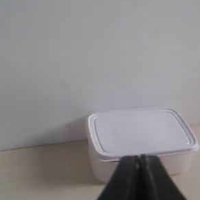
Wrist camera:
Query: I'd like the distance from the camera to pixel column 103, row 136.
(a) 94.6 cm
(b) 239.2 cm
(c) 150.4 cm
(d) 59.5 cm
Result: d
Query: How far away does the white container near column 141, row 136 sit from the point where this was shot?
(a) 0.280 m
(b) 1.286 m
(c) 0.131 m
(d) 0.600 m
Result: d
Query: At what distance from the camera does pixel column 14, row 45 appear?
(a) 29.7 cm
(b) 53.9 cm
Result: b
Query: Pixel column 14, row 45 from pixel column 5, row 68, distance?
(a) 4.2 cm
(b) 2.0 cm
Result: a
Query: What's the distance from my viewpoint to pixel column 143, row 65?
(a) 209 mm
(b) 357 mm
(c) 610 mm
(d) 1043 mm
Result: c
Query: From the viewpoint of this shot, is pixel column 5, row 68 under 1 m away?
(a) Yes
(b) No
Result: a
